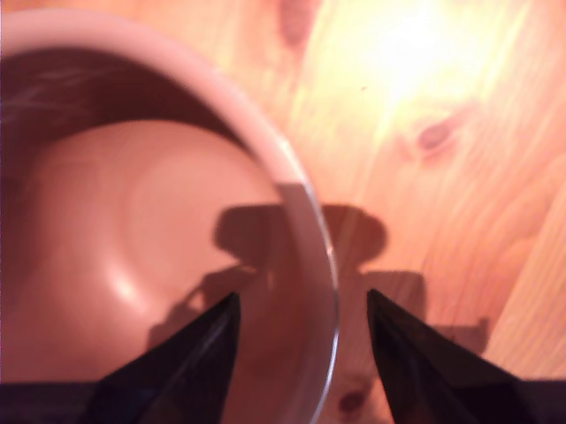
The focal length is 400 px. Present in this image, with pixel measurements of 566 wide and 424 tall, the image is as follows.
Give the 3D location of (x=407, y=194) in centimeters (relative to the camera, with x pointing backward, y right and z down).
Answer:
(-21.1, 6.4, -0.8)

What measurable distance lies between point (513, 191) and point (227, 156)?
14.5cm

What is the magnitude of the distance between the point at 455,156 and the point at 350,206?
0.06 metres

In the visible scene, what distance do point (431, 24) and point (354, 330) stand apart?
16.7 centimetres

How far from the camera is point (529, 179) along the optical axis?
199mm

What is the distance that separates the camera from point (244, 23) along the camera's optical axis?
0.21 m

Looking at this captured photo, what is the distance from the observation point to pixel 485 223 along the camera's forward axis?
206mm

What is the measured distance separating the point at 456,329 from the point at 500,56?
0.14 meters

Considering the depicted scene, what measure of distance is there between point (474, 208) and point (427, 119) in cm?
5.1

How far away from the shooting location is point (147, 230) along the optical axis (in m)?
0.23

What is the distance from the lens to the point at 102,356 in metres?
0.21

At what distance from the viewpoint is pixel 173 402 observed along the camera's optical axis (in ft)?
0.27

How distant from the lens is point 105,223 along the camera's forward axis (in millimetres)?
221

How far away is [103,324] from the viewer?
0.22m

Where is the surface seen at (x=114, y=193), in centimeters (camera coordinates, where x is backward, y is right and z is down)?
(-21.5, -9.2, -0.9)

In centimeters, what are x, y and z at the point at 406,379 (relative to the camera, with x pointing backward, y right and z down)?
(-9.7, 2.9, 4.1)

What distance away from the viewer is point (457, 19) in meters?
0.19

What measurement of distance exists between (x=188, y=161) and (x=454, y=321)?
6.56 inches
